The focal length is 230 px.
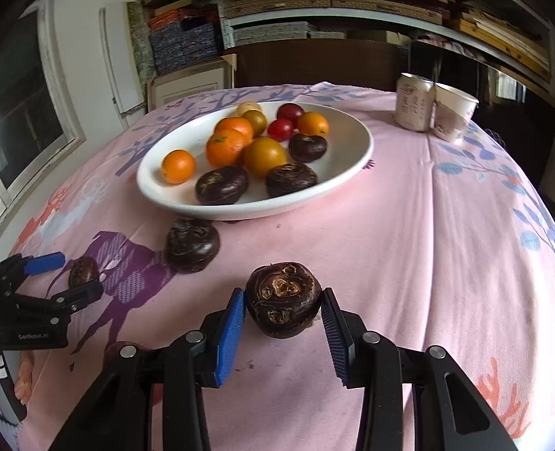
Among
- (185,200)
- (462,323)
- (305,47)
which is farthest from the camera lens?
(305,47)

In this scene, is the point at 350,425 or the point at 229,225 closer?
the point at 350,425

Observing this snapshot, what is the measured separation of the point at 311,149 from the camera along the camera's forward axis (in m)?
0.218

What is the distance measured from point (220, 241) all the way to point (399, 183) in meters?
0.179

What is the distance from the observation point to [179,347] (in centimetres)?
6.6

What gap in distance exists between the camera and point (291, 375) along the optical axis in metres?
0.104

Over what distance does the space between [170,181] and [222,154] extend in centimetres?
6.1

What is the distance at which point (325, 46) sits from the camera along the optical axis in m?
0.827

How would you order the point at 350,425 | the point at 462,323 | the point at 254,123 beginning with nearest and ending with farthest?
the point at 350,425, the point at 462,323, the point at 254,123

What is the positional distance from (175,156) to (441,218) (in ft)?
0.839

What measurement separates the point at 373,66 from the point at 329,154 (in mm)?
962

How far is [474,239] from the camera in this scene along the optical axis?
0.141 m

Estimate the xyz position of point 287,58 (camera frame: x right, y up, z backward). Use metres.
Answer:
(0.045, 0.834, -0.923)

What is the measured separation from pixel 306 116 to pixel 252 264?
0.189m

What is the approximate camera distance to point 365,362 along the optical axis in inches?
2.50

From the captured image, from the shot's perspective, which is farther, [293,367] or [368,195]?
[368,195]

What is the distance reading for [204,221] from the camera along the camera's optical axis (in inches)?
6.55

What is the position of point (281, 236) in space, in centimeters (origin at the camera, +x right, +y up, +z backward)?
(0.3, -0.9, -17.5)

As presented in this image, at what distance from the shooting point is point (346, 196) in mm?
200

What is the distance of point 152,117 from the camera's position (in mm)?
512

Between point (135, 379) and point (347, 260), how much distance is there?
0.142 meters

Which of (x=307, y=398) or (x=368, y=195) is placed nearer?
(x=307, y=398)

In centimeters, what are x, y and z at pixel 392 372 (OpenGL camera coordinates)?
(3.4, -4.4, -5.2)
